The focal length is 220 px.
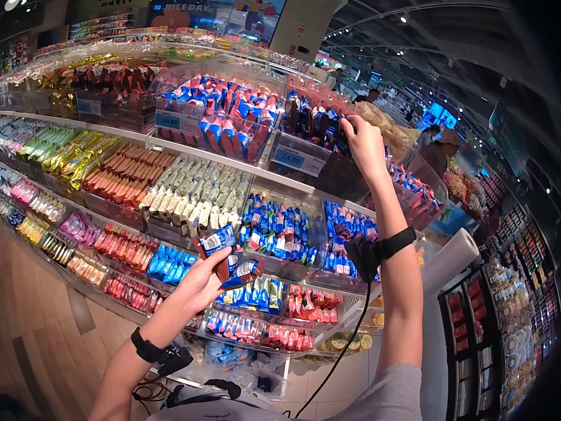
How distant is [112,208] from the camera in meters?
0.49

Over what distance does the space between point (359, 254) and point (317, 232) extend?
0.45 meters

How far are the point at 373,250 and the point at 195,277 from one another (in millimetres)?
267

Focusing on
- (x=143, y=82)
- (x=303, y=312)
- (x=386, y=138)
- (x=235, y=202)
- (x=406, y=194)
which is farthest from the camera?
(x=303, y=312)

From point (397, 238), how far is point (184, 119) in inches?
16.15

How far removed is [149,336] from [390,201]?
0.41 m

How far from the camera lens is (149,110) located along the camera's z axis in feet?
1.19

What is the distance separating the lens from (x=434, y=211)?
0.48 m

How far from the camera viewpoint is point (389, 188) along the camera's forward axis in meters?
0.29

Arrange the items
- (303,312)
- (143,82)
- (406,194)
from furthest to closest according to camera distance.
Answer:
(303,312) → (406,194) → (143,82)

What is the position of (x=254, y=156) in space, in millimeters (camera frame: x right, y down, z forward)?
(-49, -106, 410)

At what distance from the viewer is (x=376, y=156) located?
0.30m

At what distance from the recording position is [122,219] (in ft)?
1.67

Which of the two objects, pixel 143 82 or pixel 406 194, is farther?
pixel 406 194

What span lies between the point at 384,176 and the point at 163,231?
0.54 m

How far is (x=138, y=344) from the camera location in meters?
0.23

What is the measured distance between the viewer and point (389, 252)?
0.27 meters

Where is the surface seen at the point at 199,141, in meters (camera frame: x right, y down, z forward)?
(-0.158, -0.138, 0.393)

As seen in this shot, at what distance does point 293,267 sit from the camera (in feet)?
1.91

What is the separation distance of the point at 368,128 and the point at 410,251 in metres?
0.20

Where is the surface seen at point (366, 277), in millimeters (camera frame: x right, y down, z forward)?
(136, 102, 304)

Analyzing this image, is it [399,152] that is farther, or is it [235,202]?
[399,152]
